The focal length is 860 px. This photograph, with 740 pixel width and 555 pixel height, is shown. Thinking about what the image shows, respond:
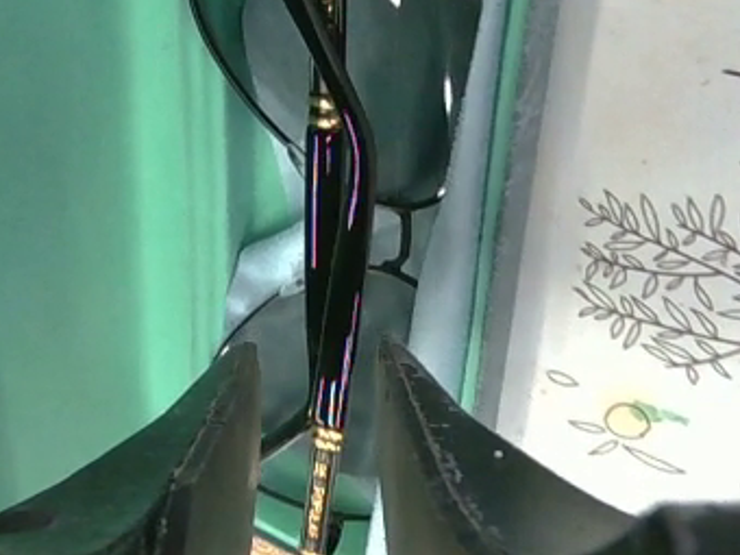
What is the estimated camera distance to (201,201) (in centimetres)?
17.5

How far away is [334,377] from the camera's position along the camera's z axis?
0.156 m

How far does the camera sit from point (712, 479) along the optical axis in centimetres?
16.6

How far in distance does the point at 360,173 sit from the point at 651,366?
2.69 inches

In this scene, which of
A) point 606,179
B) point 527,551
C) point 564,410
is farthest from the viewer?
point 564,410

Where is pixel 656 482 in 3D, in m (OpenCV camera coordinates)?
(0.056, 0.040, 0.172)

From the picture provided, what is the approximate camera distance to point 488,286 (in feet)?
0.517

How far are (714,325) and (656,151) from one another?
0.033m

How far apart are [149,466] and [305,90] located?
9.5 cm

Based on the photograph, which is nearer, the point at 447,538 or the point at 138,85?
the point at 447,538

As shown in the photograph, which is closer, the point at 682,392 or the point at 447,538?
the point at 447,538

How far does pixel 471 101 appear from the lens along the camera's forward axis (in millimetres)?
142

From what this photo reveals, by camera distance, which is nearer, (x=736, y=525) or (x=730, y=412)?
(x=736, y=525)

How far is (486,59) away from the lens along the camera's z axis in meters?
0.139

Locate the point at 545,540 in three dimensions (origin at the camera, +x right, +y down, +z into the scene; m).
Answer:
(0.014, 0.021, 0.070)

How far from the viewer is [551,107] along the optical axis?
15.3 cm

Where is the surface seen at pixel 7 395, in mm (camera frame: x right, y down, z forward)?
(-66, 21, 152)

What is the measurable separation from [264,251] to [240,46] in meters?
0.044

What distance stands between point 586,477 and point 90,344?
0.105 meters

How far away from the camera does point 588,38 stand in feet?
0.477

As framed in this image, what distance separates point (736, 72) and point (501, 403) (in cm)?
8.0

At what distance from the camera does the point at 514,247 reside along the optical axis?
16.2 centimetres

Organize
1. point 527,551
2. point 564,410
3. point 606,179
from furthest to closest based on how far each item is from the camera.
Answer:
point 564,410 → point 606,179 → point 527,551
